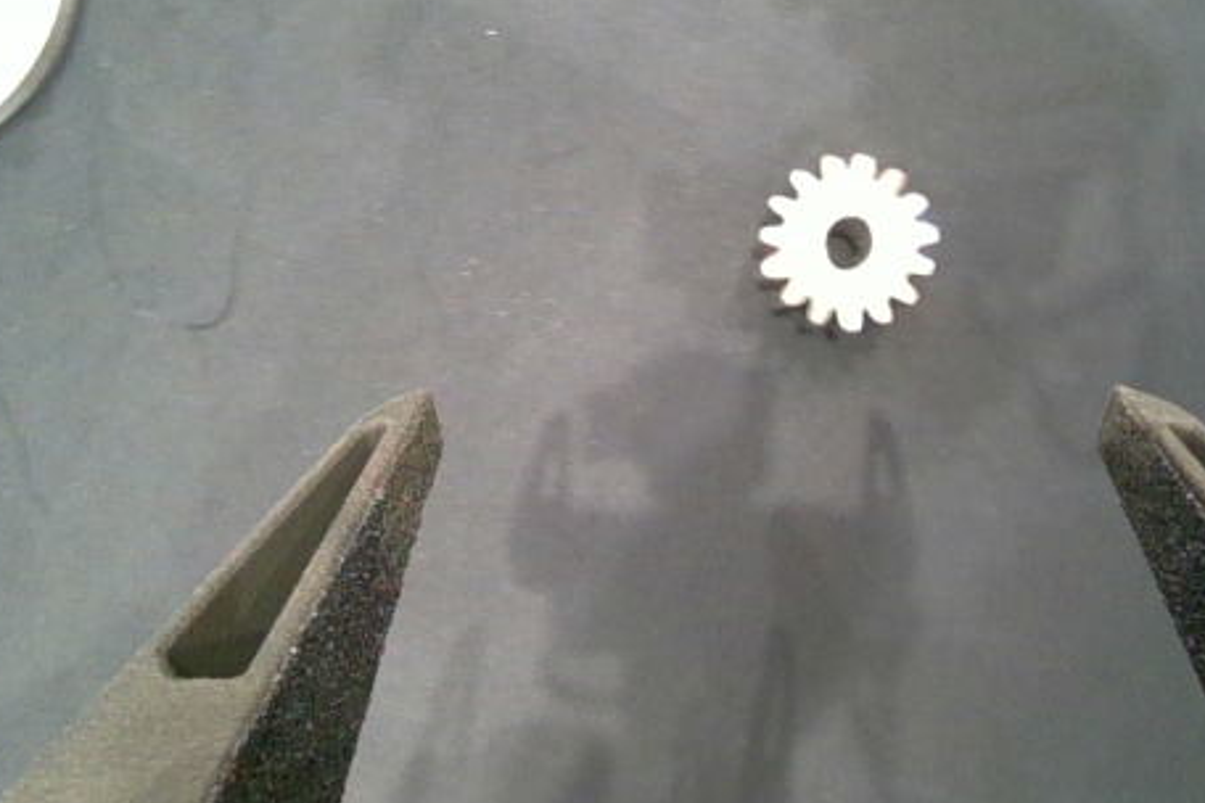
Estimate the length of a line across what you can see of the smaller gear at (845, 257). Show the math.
Real size ~ 4.6 cm
Endpoints: (832, 317), (869, 157)
Size in pixels = sqrt((869 - 832)**2 + (317 - 157)**2) = 164 px
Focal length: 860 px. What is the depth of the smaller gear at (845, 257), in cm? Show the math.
Distance = focal length * real size / size in pixels = 860 * 4.6 / 164 = 24.1 cm
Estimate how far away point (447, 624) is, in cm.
28.8
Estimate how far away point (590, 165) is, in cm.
27.3
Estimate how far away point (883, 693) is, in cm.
29.2
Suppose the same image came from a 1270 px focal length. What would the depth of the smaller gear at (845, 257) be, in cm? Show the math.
Distance = focal length * real size / size in pixels = 1270 * 4.6 / 164 = 35.6 cm
